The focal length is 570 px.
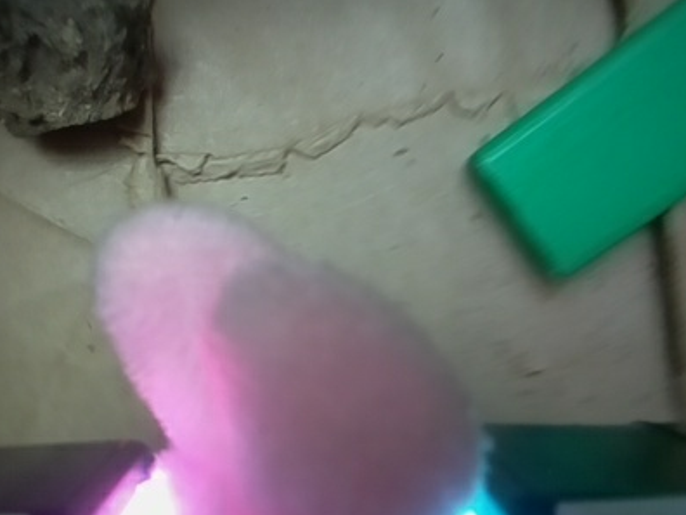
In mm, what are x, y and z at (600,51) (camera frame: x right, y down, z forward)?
(58, -46, 134)

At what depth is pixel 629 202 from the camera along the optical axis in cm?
12.2

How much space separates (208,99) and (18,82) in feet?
0.138

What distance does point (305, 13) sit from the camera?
0.131m

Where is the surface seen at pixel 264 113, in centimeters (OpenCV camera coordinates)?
(-1.8, -3.3, 12.9)

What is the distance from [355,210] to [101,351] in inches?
2.54

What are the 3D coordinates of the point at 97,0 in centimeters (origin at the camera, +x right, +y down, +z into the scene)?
(-4.4, -4.7, 9.9)

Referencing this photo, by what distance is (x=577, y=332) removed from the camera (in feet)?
0.435

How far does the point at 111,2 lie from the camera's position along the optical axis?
0.100 metres

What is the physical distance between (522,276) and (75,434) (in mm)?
105

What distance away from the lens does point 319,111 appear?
0.130 metres

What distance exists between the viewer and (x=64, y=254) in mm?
121

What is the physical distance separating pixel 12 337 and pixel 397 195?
0.092 metres

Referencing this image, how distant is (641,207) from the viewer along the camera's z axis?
122 mm

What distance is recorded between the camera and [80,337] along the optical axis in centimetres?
11.9

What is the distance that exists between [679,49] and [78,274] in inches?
5.35

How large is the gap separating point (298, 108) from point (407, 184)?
0.098ft

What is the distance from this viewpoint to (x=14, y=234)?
0.395ft
